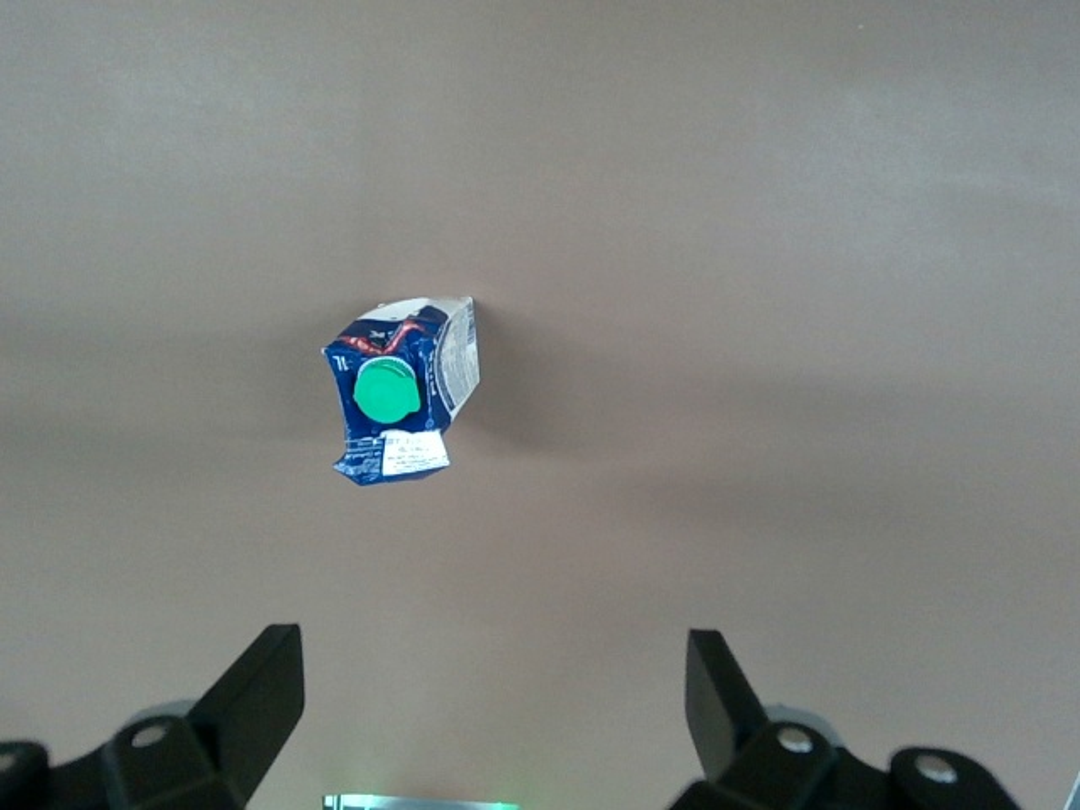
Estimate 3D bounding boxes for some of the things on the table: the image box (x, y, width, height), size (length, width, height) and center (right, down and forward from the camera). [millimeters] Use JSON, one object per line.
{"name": "blue milk carton", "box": [322, 297, 157, 187], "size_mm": [82, 63, 191], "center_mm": [-78, -26, 426]}

